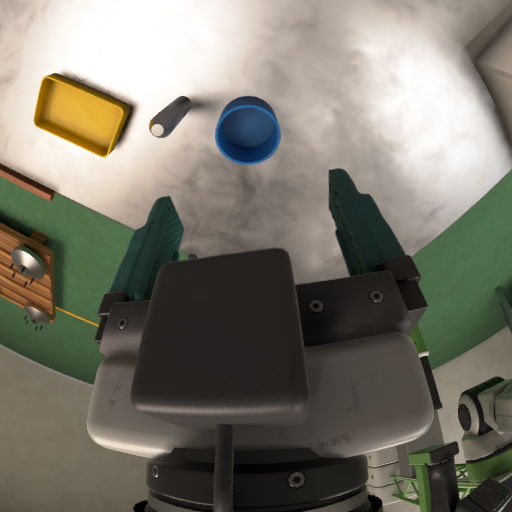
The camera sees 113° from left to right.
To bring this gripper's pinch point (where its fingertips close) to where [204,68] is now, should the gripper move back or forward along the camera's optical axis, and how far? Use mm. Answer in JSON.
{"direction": "forward", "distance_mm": 92}

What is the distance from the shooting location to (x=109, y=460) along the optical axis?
3.900 meters

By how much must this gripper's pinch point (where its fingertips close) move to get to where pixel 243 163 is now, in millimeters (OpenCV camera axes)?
(-11, -72, 131)

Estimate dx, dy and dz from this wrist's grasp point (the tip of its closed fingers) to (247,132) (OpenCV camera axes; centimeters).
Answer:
(-0.8, -12.4, 15.2)

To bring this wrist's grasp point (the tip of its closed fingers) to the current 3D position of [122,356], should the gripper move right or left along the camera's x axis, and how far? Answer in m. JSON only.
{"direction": "left", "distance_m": 0.038}

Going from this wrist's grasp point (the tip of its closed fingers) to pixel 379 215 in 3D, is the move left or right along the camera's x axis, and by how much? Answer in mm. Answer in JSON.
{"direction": "right", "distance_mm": 58}

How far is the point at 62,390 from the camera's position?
4.248 metres

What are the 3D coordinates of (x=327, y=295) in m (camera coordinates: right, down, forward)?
(0.020, 0.011, 0.071)

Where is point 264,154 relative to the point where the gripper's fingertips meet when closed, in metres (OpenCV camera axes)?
(0.013, -0.085, 0.133)

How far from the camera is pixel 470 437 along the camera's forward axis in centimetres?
29.1

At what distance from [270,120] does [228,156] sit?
0.077 metres

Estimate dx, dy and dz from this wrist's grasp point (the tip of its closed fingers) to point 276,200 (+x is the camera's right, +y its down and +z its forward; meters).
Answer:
(0.034, -0.051, 0.234)

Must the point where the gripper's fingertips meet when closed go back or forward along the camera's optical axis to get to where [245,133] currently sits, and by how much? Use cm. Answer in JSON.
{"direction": "forward", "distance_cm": 15.3}

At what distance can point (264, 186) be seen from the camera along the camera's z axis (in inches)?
14.60

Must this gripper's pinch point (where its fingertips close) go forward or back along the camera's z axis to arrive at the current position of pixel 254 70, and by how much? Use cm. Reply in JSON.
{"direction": "forward", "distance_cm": 9.7}

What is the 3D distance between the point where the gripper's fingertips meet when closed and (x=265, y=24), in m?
0.232

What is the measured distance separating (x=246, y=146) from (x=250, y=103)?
0.081 metres

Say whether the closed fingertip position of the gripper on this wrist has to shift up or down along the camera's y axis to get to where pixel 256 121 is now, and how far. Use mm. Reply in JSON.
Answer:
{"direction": "up", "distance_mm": 135}

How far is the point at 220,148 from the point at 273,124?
8.2 cm

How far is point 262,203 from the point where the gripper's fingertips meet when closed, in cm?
24.3
